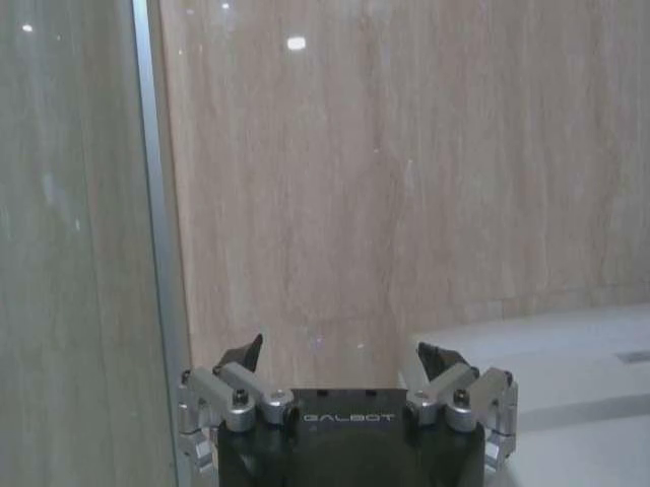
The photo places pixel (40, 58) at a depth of 55.5 centimeters.
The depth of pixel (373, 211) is 63.4 centimeters.
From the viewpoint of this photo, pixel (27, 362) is 56.5 centimeters away.
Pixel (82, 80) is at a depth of 55.2 centimeters.
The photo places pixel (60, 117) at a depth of 55.4 centimeters.
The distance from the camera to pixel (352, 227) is 63.3 centimeters.
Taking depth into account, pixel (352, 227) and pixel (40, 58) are 57.4 centimeters apart.
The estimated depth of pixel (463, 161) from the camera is 64.0 centimeters.
